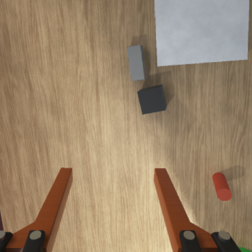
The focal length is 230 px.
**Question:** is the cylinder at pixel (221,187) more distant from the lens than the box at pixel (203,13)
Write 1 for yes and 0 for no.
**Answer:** 1

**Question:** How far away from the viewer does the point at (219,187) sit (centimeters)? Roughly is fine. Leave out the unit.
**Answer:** 41

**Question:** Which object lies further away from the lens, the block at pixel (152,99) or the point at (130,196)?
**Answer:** point at (130,196)

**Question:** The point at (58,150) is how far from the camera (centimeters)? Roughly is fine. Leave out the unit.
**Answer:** 54

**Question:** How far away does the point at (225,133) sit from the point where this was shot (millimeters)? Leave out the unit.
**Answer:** 438

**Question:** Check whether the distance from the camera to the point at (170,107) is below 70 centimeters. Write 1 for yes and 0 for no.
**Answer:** 1

